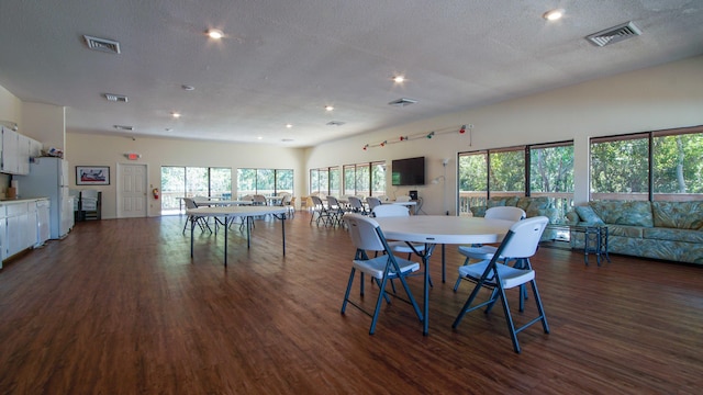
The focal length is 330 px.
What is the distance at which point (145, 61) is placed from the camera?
462cm

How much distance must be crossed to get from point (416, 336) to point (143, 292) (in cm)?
265

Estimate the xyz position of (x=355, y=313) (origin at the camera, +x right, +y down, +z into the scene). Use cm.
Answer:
(3, 93, 267)

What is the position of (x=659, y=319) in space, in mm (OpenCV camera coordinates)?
(2386, 949, 2561)

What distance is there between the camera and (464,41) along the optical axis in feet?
13.2

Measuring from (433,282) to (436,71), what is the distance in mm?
3308

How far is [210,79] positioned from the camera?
5414mm

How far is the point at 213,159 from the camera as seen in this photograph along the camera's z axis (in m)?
12.8

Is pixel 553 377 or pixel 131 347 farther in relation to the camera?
pixel 131 347

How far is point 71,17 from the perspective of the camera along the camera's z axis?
3.39m

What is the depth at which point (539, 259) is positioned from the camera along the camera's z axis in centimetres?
474

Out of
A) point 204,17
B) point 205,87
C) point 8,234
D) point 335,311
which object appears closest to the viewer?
point 335,311

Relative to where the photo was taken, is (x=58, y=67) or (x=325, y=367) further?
(x=58, y=67)

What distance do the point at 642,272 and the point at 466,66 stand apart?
3.50 metres

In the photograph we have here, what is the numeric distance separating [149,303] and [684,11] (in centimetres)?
594

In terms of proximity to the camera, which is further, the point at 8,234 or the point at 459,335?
the point at 8,234

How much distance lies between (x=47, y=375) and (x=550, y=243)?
684 centimetres

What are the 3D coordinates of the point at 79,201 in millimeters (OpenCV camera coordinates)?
(-8455, 120, 10281)

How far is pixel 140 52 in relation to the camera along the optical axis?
428cm

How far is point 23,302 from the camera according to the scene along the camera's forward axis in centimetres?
294

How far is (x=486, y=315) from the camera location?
2.63 m

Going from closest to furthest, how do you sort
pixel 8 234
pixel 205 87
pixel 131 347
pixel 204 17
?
pixel 131 347
pixel 204 17
pixel 8 234
pixel 205 87

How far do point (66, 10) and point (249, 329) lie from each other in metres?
3.60
